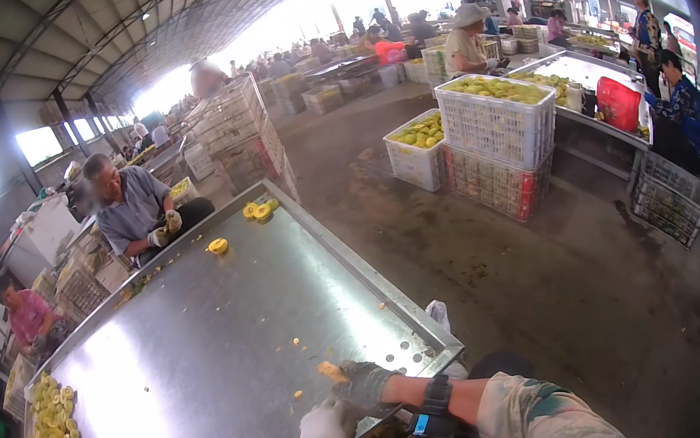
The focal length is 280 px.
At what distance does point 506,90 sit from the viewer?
2.892ft

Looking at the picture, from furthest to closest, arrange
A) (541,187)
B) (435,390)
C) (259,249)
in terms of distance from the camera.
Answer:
1. (541,187)
2. (259,249)
3. (435,390)

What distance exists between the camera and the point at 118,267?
5.487 feet

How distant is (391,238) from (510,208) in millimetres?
579

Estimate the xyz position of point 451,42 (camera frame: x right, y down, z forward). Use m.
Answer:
(0.624, -1.075, 1.343)

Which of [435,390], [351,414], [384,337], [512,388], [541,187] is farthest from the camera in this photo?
[541,187]

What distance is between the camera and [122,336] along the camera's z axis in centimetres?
72.0

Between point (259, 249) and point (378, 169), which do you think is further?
point (378, 169)

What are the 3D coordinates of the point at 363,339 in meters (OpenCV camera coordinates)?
(0.030, 0.254, 0.545)

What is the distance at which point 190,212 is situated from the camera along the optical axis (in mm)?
1210

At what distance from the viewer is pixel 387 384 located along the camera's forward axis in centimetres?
35.0

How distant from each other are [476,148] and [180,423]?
55.29 inches

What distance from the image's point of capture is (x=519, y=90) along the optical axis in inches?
33.51

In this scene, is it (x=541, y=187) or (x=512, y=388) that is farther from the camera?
(x=541, y=187)

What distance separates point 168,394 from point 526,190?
1.432 metres

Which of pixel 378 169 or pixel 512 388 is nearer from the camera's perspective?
pixel 512 388

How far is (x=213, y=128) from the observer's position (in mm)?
1249

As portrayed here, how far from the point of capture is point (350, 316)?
601 mm

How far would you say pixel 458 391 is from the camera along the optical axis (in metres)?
0.313

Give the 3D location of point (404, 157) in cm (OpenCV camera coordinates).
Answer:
(28.3, -31.7, 138.6)

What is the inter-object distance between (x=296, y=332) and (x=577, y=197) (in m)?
1.359

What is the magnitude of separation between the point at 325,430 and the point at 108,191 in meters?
1.317

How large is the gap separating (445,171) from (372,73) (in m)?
1.817
